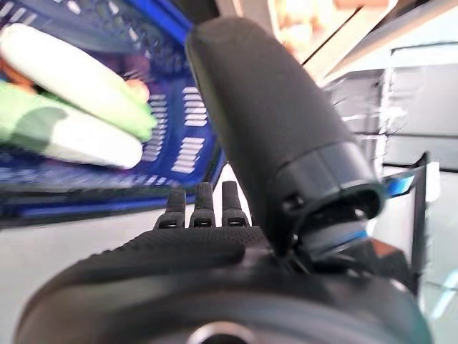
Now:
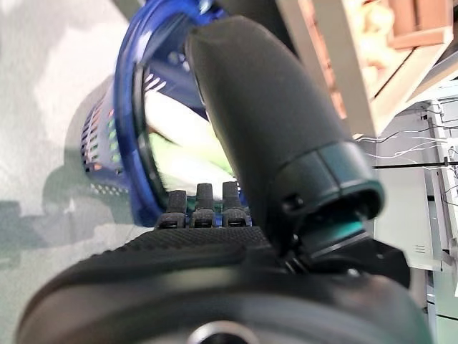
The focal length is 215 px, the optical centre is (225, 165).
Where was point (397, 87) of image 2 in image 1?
[327, 53]
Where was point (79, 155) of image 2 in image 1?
out of view
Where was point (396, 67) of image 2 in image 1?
[337, 28]
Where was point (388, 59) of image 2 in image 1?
[327, 18]
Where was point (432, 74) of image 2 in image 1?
[366, 43]
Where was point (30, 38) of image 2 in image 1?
out of view
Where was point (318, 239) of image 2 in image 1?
on the gripper
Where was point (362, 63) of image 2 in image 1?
[276, 20]
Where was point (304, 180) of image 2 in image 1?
on the gripper
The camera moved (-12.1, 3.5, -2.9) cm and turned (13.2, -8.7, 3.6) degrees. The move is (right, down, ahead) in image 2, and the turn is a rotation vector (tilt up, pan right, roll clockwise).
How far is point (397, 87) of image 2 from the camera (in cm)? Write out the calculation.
In image 1: (327, 53)
Lens distortion: small
With the camera's turn undone = (327, 53) rotated by (-13.2, 8.7, -3.6) degrees = (352, 97)
Shift in x = 352 - 397 = -45 px
Pixels from centre = 352 - 225 = 127 px
Depth = (focal length * move right - pixels from centre * move ahead) / shift = (215 * (-12.1) - 127 * (-2.9)) / (-45) = (-2601.5 - (-368.3)) / (-45) = -2233.2 / (-45) = 49.6 cm
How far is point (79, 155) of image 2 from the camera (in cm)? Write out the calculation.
In image 1: out of view, so can't triangulate
Depth by eye ~ 45.1 cm
